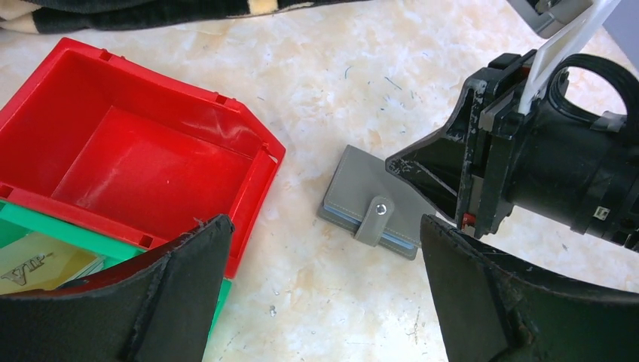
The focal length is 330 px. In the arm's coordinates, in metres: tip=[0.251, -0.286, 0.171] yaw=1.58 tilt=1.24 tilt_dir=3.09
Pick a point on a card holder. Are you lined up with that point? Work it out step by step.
Card holder: pixel (374, 205)
Going straight down, the gripper lands at: (293, 263)
Gap right in the picture ≈ 0.065 m
Gap up in the picture ≈ 0.048 m
Picture right, in the arm's axes = (cos(yaw), sin(yaw)) = (cos(1.58), sin(1.58)) = (-0.009, 1.000)
Picture up, in the arm's axes = (-sin(yaw), cos(yaw)) = (-1.000, -0.009)
Move = gap right · picture right + gap up · picture up = 0.065 · (-0.009, 1.000) + 0.048 · (-1.000, -0.009) = (-0.049, 0.065) m
New position = tip + move = (0.251, -0.286) + (-0.049, 0.065) = (0.202, -0.221) m
Distance to move = √((-0.049)² + 0.065²) = 0.081 m
Lined up (within 0.02 m)? 0.081 ≥ 0.02, so no
